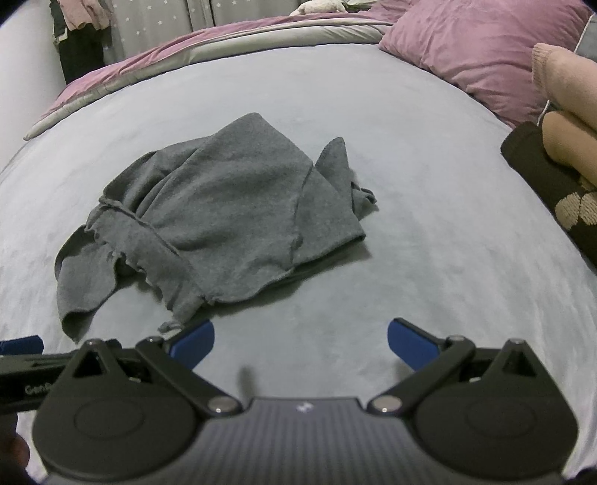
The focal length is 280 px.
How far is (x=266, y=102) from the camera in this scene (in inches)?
17.67

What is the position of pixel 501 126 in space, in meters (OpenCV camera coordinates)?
(0.365, -0.239, 0.371)

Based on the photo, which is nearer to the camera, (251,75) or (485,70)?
(485,70)

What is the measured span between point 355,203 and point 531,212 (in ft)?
0.761

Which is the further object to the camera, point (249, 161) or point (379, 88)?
point (379, 88)

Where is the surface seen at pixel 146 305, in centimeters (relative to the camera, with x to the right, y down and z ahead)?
(-14.2, 4.5, 21.7)

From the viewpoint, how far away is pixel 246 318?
203mm

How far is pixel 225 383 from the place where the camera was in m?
0.174

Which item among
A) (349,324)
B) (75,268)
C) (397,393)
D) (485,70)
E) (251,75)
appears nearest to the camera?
(397,393)

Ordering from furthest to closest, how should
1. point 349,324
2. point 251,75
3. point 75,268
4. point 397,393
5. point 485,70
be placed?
point 251,75 → point 485,70 → point 75,268 → point 349,324 → point 397,393

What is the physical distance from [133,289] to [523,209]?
439 mm

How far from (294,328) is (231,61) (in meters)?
0.905

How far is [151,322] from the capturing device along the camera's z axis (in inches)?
8.13

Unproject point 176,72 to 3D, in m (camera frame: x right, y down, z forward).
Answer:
(-0.453, -0.651, 0.747)

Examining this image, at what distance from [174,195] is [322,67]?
22.42 inches

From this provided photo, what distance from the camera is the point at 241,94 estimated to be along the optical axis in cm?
49.3

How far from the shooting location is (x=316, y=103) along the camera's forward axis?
425mm

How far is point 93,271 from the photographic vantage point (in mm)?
236

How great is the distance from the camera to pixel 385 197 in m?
0.270

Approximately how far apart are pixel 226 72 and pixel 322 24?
1.496 feet

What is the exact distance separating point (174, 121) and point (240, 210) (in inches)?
14.52

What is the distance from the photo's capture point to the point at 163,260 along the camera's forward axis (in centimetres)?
20.4

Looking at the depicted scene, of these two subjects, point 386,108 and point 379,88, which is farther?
point 379,88
